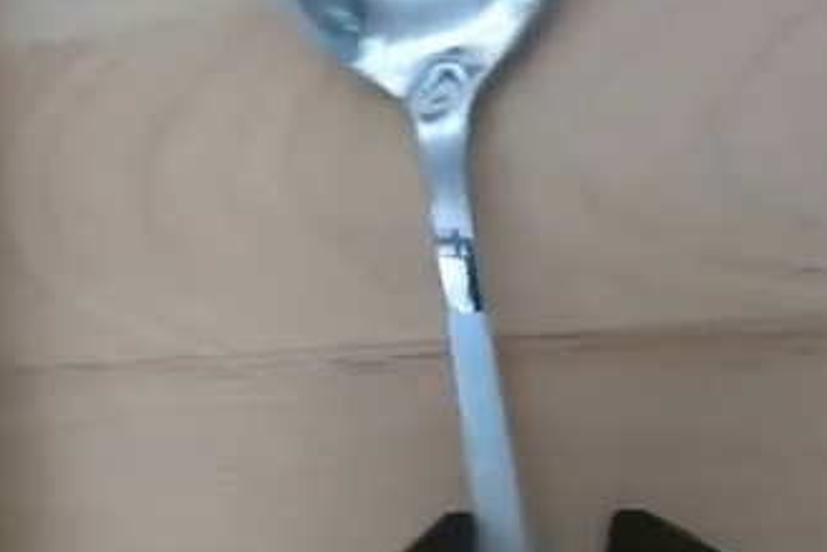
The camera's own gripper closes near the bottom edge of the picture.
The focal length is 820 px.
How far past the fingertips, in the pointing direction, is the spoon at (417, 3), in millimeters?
9mm ahead.
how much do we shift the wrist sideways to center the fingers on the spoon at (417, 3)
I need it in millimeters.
Something like 16mm left.
